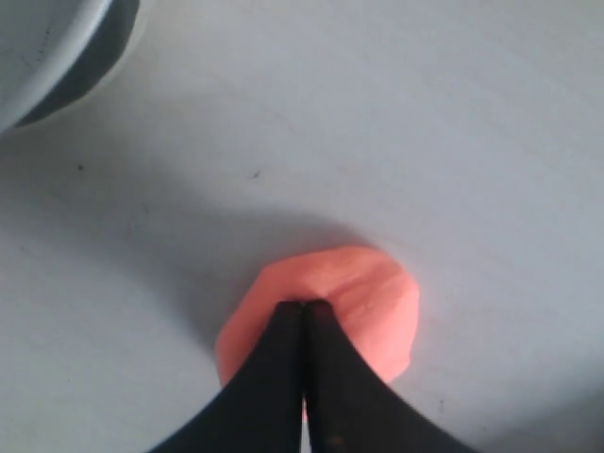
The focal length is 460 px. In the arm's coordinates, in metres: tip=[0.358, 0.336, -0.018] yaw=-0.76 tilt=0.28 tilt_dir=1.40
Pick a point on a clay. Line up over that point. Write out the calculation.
Clay: pixel (372, 293)
Going straight down, the gripper lands at: (308, 331)
Error right in the image ≈ 0.017 m
Error up in the image ≈ 0.013 m
Image right, in the arm's axes = (cos(yaw), sin(yaw)) = (cos(-0.76), sin(-0.76)) = (0.725, -0.689)
Image up, in the arm's axes = (-sin(yaw), cos(yaw)) = (0.689, 0.725)
Move = error right × image right + error up × image up = 0.017 × (0.725, -0.689) + 0.013 × (0.689, 0.725) = (0.021, -0.002) m
Target = tip + move = (0.358, 0.336) + (0.021, -0.002) = (0.379, 0.334) m
Distance to move = √(0.021² + (-0.002)²) = 0.021 m
Already lined up (within 0.02 m)? 0.021 ≥ 0.02, so no
